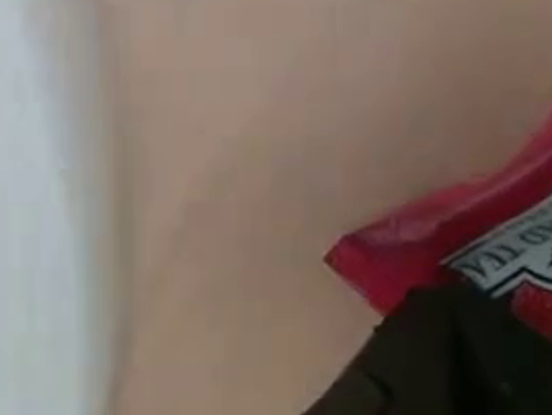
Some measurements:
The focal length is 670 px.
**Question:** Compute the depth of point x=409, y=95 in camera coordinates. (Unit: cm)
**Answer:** It's about 9.5 cm away.

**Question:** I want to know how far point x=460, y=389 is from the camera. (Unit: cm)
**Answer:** About 8.5 cm.

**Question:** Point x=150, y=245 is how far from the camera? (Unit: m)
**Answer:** Close to 0.113 m.

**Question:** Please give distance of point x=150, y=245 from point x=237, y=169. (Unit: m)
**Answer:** Looks like 0.020 m.

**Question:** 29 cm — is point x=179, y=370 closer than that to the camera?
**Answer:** Yes

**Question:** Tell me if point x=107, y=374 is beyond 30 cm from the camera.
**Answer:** No

